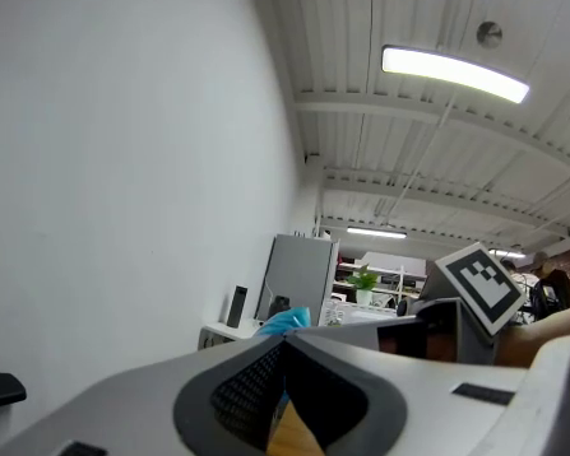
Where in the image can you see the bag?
[285,321]

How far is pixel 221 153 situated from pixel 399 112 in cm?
165.7

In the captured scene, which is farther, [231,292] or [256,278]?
[256,278]

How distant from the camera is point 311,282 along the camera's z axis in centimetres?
144.7

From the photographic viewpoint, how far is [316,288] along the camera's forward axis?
55.95 inches

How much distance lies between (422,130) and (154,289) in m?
2.646

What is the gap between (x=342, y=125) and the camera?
2049 millimetres

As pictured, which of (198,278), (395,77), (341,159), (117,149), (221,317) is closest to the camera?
(117,149)

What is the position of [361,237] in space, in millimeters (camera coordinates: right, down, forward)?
(1746, 209, 4237)

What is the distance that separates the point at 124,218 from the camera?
1.419ft

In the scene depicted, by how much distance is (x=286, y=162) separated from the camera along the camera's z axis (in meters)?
1.745

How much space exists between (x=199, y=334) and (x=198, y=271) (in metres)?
0.321

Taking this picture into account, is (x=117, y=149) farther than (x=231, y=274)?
No

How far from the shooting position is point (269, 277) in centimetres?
152.8

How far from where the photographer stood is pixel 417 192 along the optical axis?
2.674 meters

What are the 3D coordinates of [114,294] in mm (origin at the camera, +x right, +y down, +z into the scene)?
(-472, 180, 405)

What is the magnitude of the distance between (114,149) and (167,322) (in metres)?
0.606

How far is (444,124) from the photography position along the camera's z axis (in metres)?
1.454
